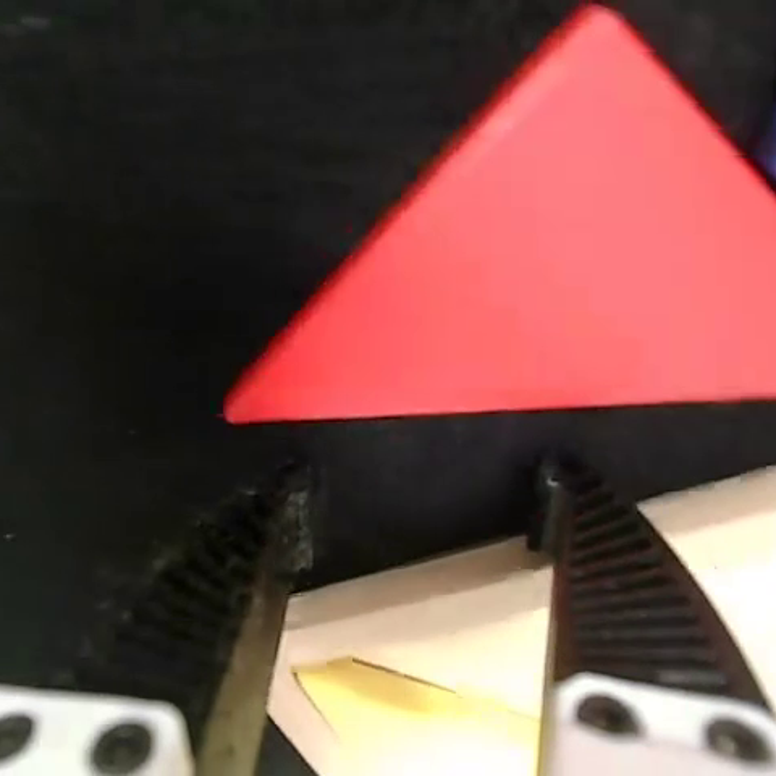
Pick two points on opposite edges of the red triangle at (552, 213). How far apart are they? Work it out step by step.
Real span ≈ 5.1 cm
Opposite edges: (545, 41), (561, 408)
Span in pixels = √((561 − 545)² + (408 − 41)²) = 367 px
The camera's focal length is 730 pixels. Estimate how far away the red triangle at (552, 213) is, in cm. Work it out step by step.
Distance from the camera = focal length × real span ÷ span in pixels = 730 × 5.1 ÷ 367 = 10.1 cm
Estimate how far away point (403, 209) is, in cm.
9.5
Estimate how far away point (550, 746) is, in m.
0.073
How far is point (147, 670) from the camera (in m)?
0.083
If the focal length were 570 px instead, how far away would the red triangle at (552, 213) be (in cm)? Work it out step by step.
Distance from the camera = focal length × real span ÷ span in pixels = 570 × 5.1 ÷ 367 = 7.9 cm
